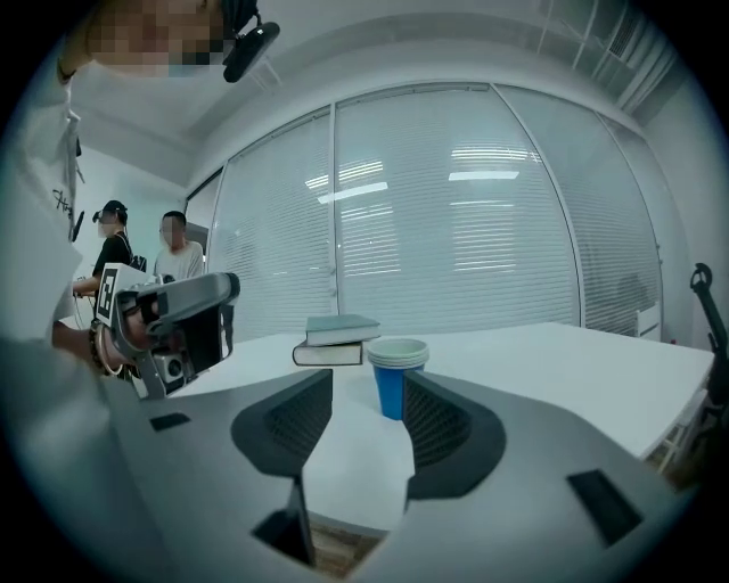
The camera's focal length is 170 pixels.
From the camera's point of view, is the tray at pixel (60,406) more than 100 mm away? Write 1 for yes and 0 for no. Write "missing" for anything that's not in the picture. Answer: missing
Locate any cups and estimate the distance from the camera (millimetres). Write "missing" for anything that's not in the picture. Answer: (393,387), 179 mm
